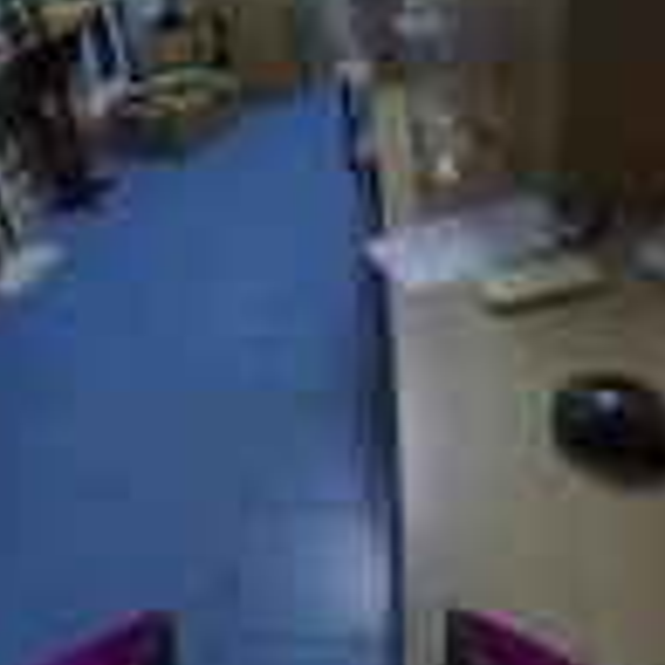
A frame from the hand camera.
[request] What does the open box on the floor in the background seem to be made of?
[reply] It seems to be made of cardboard.
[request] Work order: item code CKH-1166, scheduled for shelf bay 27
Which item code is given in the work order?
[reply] CKH-1166
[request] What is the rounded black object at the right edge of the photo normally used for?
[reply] Moving a computer's pointer
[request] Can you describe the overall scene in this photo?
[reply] The blurry photo shows a cluttered indoor room with a blue floor and a long, light-brown surface running along the right side. Several items rest on that surface, while boxes and other clutter sit toward the back and left. Two purple and dark tips poke in at the bottom edge.
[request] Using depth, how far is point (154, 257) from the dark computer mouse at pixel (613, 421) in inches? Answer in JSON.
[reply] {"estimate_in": 73.4}
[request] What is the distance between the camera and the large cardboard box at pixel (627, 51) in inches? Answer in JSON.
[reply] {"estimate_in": 19.7}
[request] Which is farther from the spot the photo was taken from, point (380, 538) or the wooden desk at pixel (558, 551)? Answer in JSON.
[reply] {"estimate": "point (380, 538)"}
